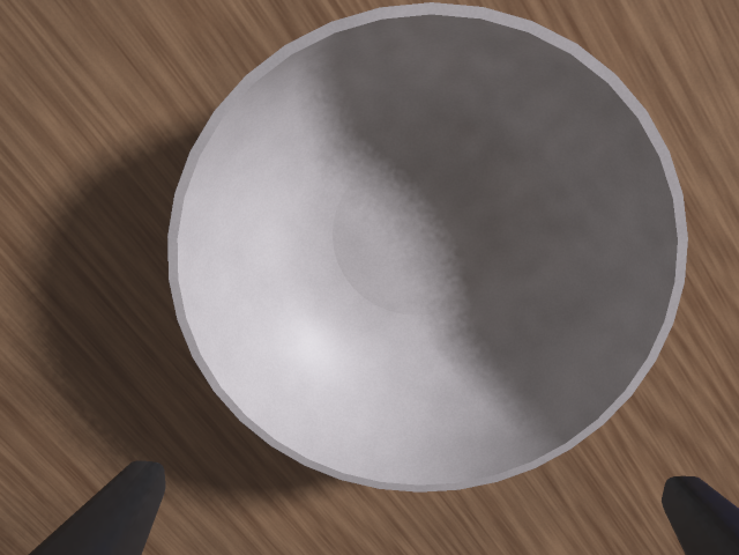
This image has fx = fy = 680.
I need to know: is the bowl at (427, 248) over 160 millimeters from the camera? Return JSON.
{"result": true}
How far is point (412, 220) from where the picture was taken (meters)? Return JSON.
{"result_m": 0.25}
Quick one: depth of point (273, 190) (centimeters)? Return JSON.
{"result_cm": 24}
